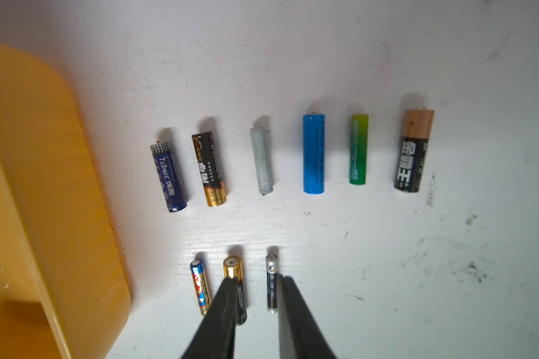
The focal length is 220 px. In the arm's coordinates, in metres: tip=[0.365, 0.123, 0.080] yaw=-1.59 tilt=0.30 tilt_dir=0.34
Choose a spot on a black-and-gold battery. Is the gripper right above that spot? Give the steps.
Black-and-gold battery: pixel (229, 264)
Spot straight below the gripper: (265, 220)
Gap right in the image ≈ -0.025 m
Gap up in the image ≈ -0.029 m
Image right, in the arm's axes = (cos(yaw), sin(yaw)) = (cos(-1.59), sin(-1.59)) = (-0.019, -1.000)
Image up, in the arm's axes = (-sin(yaw), cos(yaw)) = (1.000, -0.019)
Move = gap right × image right + gap up × image up = -0.025 × (-0.019, -1.000) + (-0.029) × (1.000, -0.019) = (-0.029, 0.026) m
Target = tip + move = (0.365, 0.123) + (-0.029, 0.026) = (0.336, 0.149) m
Length of the move = √((-0.029)² + 0.026²) = 0.039 m
Lined up (within 0.02 m)? 0.039 ≥ 0.02, so no
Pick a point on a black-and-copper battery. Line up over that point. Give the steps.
Black-and-copper battery: pixel (418, 117)
Spot straight below the gripper: (265, 220)
Gap right in the image ≈ 0.090 m
Gap up in the image ≈ 0.071 m
Image right, in the arm's axes = (cos(yaw), sin(yaw)) = (cos(-1.59), sin(-1.59)) = (-0.019, -1.000)
Image up, in the arm's axes = (-sin(yaw), cos(yaw)) = (1.000, -0.019)
Move = gap right × image right + gap up × image up = 0.090 × (-0.019, -1.000) + 0.071 × (1.000, -0.019) = (0.069, -0.091) m
Target = tip + move = (0.365, 0.123) + (0.069, -0.091) = (0.434, 0.032) m
Length of the move = √(0.069² + (-0.091)²) = 0.114 m
Lined up before moving (within 0.02 m)? 0.114 ≥ 0.02, so no
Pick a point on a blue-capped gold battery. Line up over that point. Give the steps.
Blue-capped gold battery: pixel (197, 269)
Spot straight below the gripper: (265, 220)
Gap right in the image ≈ -0.051 m
Gap up in the image ≈ -0.037 m
Image right, in the arm's axes = (cos(yaw), sin(yaw)) = (cos(-1.59), sin(-1.59)) = (-0.019, -1.000)
Image up, in the arm's axes = (-sin(yaw), cos(yaw)) = (1.000, -0.019)
Move = gap right × image right + gap up × image up = -0.051 × (-0.019, -1.000) + (-0.037) × (1.000, -0.019) = (-0.036, 0.052) m
Target = tip + move = (0.365, 0.123) + (-0.036, 0.052) = (0.329, 0.175) m
Length of the move = √((-0.036)² + 0.052²) = 0.063 m
Lined up before moving (within 0.02 m)? 0.063 ≥ 0.02, so no
